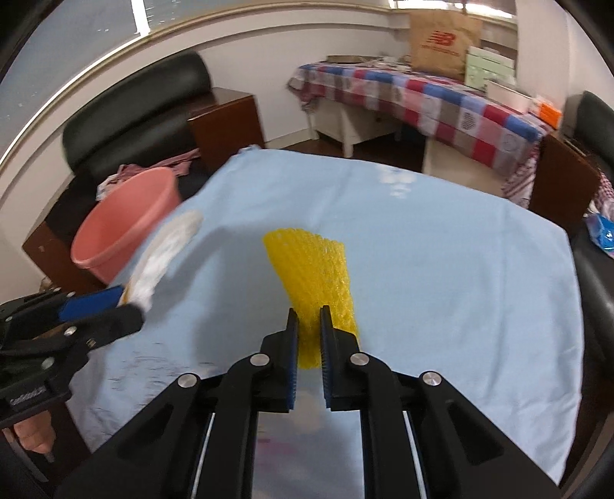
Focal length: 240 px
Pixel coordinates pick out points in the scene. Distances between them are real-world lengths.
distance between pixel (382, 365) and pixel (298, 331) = 0.04 meters
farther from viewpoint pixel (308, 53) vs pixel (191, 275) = Pixel (308, 53)
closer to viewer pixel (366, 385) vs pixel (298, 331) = Pixel (366, 385)
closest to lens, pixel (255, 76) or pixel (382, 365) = Pixel (382, 365)
